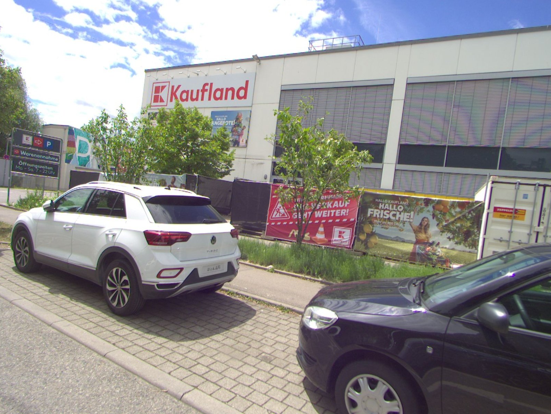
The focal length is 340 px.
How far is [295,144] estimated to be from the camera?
24.6ft

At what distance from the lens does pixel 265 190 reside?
1363cm

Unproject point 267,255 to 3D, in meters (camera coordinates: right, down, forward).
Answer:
(-0.21, 1.09, 7.80)

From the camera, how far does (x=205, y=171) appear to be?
64.3 ft

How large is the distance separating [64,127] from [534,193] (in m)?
61.0

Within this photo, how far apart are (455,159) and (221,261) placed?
58.7ft

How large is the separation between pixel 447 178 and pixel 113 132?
16542 millimetres

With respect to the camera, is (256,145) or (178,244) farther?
(256,145)

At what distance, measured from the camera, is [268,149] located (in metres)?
23.6

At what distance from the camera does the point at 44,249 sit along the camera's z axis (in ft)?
16.2

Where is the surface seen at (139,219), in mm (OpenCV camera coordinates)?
(-1659, 153, 4062)

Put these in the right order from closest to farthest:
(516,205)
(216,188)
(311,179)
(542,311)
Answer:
(542,311) → (311,179) → (516,205) → (216,188)

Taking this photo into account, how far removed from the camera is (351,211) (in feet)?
38.9

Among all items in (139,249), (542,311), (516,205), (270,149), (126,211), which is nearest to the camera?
(542,311)

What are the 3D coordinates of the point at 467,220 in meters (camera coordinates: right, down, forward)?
(5.55, 0.40, 10.13)

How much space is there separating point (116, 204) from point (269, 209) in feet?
30.2

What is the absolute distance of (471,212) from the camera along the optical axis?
10100 millimetres

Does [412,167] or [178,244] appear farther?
[412,167]

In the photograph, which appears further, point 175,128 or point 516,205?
point 175,128

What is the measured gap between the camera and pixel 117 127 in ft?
41.5

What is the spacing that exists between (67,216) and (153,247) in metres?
1.86

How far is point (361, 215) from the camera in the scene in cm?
1167

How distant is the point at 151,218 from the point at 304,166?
3.89 meters
